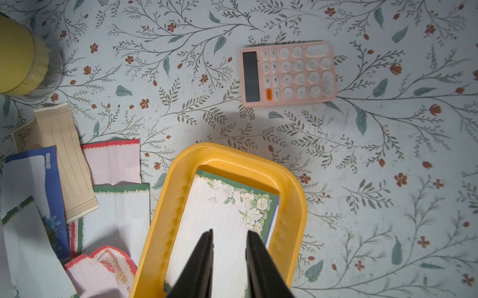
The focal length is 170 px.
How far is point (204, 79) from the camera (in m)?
0.274
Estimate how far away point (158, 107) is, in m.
0.277
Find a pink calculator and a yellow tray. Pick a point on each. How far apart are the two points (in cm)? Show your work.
Pink calculator: at (287, 73), depth ≈ 25.0 cm
Yellow tray: at (238, 166), depth ≈ 24.9 cm
Offset in the image plane ≈ 14.8 cm
Depth offset = 25.0 - 24.9 = 0.1 cm
Straight-line distance = √(offset in the image plane² + depth offset²) = √(14.8² + 0.1²) = 14.8 cm
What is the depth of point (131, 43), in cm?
29.2
